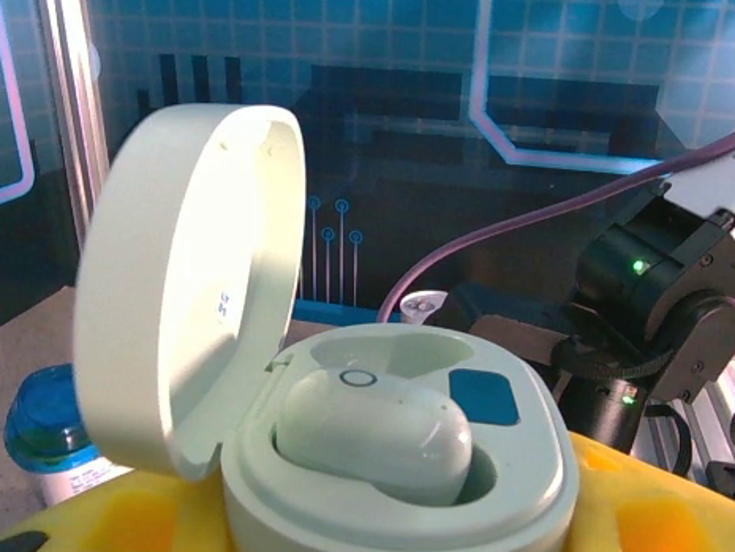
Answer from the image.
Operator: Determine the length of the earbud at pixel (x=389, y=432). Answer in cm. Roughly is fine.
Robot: Around 2 centimetres
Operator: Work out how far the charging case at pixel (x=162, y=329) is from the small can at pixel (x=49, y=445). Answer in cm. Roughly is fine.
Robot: Around 41 centimetres
